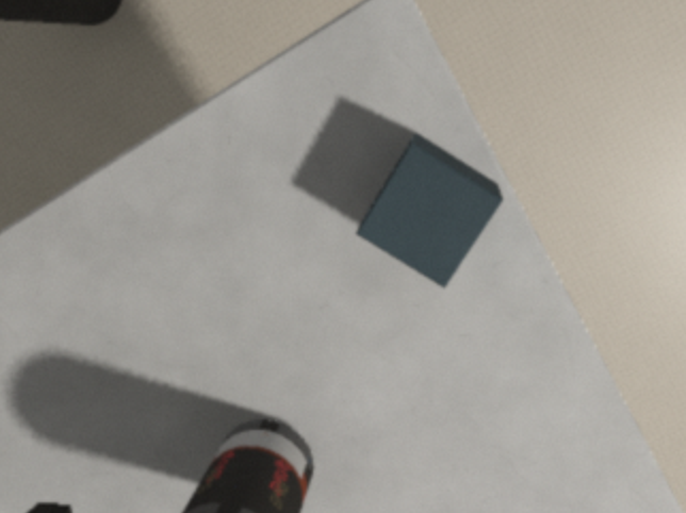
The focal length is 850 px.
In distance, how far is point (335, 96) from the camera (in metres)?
0.420

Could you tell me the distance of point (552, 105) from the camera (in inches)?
40.93

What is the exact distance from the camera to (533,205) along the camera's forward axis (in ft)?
3.508

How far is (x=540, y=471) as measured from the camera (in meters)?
0.452

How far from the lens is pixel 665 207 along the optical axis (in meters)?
1.050

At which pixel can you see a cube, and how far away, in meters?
(431, 209), 0.379 meters

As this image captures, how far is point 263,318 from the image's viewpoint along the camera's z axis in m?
0.451

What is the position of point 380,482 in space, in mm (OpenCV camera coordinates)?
(21, 126, 465)

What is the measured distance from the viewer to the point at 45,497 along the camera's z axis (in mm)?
494

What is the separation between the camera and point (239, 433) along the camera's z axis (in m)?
0.448
